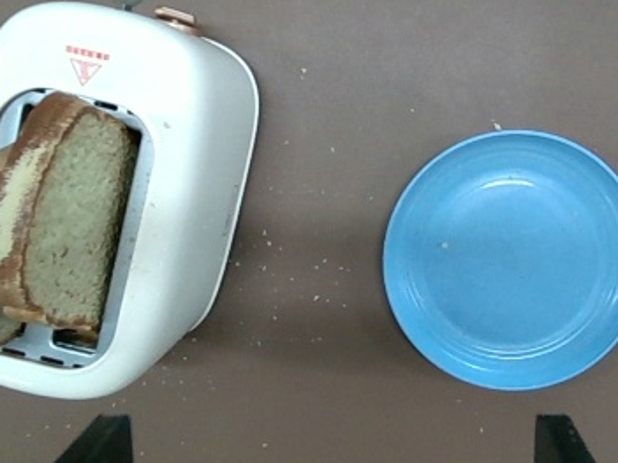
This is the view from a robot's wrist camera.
### A puck slides from the white toaster horizontally toward the right border of the image. Will it go over the image's central vertical line?
Yes

### Looking through the wrist camera, on which side of the gripper would you find the white toaster: left or right?
Left

